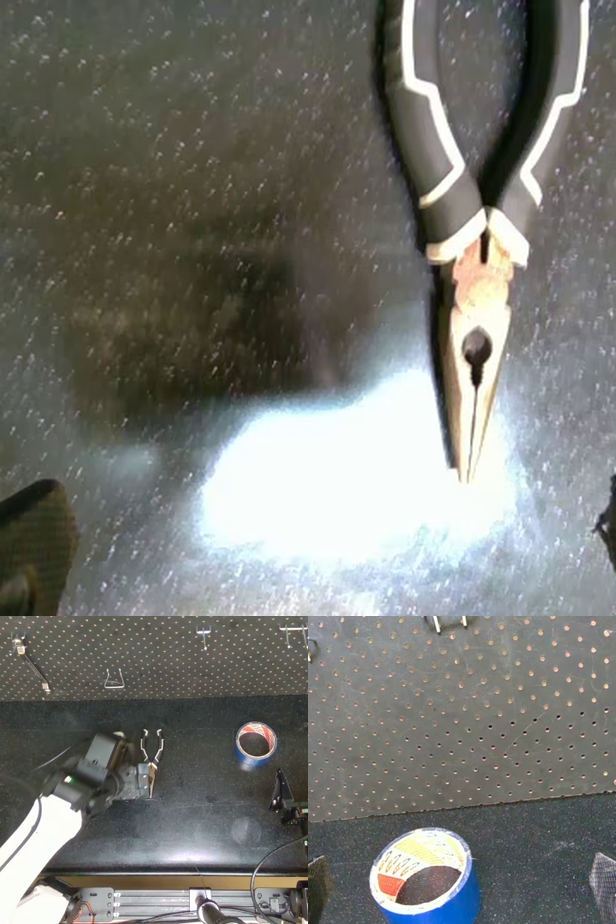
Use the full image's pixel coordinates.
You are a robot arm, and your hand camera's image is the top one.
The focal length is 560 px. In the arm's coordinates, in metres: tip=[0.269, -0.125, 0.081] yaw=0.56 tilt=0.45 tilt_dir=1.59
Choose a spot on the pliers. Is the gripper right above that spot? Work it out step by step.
Pliers: pixel (478, 204)
Where the gripper would land: (286, 412)
Error right in the image ~ 0.052 m
Error up in the image ~ 0.061 m
Image right, in the arm's axes = (cos(yaw), sin(yaw)) = (cos(0.56), sin(0.56)) = (0.847, 0.531)
Image up, in the arm's axes = (-sin(yaw), cos(yaw)) = (-0.531, 0.847)
Move = error right * image right + error up * image up = 0.052 * (0.847, 0.531) + 0.061 * (-0.531, 0.847) = (0.012, 0.079) m
Goal = tip + move = (0.269, -0.125) + (0.012, 0.079) = (0.281, -0.046) m
Length of the move = sqrt(0.012**2 + 0.079**2) = 0.080 m
Lined up (within 0.02 m)? 0.080 >= 0.02, so no
